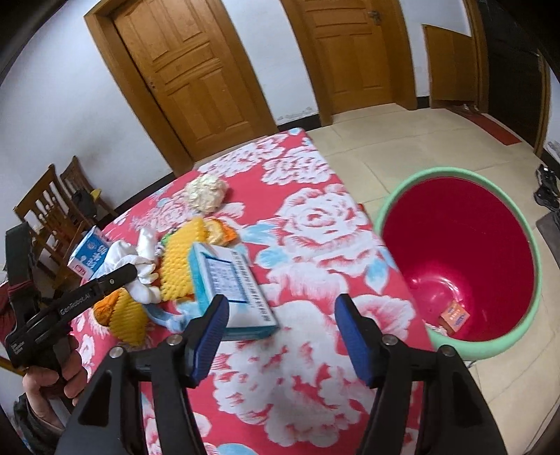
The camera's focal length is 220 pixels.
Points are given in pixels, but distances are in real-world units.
Input: Find the distance between pixel (140, 249) and pixel (442, 211).
Output: 17.9 inches
Input: Pixel (290, 113) further away than pixel (140, 249)? Return a boolean.
Output: true
Input: Distance of pixel (144, 293) from the lens?
Output: 7.2 inches
Input: how about pixel (153, 257), is it farther than 20 inches from the camera
Return a boolean.
Output: false
Input: Tell me the distance between pixel (366, 113) and pixel (153, 257).
Output: 77.9 inches
Input: please estimate depth for pixel (366, 113)
Output: 60.8 inches
Input: How much distance lies between pixel (144, 293) and pixel (290, 113), point to point?
Output: 65.9 inches
